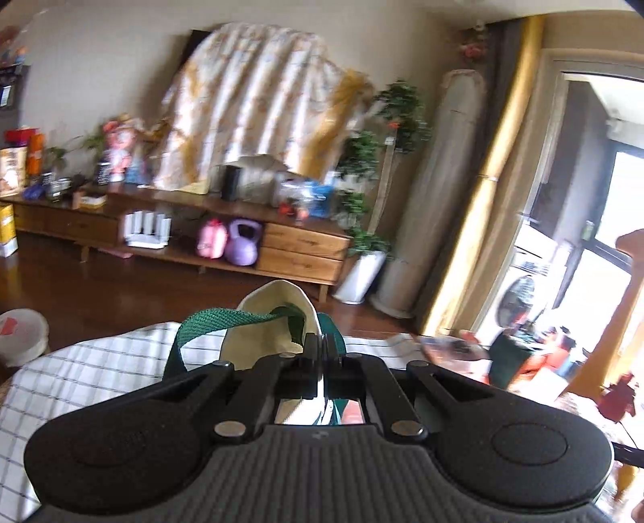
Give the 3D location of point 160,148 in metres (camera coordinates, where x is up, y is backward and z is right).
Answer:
(0.685, -1.457, -0.904)

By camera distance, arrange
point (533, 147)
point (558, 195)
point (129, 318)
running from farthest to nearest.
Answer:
point (558, 195) > point (533, 147) > point (129, 318)

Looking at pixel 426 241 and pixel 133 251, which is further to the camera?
pixel 426 241

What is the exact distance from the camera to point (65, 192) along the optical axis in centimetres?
132.7

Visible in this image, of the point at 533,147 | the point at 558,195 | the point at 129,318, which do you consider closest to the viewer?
the point at 129,318

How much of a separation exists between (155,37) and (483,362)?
223.9cm

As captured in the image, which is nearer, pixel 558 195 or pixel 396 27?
pixel 396 27

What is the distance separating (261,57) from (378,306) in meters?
1.804

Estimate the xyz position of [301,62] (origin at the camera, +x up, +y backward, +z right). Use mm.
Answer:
(1220, -1484, -104)

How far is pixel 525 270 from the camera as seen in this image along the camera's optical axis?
6.196 ft

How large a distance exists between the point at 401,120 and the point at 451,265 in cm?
94.6

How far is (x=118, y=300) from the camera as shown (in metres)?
1.289

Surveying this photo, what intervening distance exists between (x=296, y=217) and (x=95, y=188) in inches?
48.60

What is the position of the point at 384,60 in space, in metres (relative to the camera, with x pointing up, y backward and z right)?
(1.379, -1.629, 0.437)

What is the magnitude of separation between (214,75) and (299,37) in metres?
0.548

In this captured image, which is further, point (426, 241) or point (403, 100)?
point (426, 241)

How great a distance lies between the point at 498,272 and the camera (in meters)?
1.702

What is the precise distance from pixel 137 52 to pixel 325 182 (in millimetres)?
1509

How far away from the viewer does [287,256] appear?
1.738 m

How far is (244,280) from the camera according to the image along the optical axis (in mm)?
1888

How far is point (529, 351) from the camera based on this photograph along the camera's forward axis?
0.634 m

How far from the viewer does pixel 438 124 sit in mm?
1698

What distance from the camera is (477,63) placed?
59.57 inches
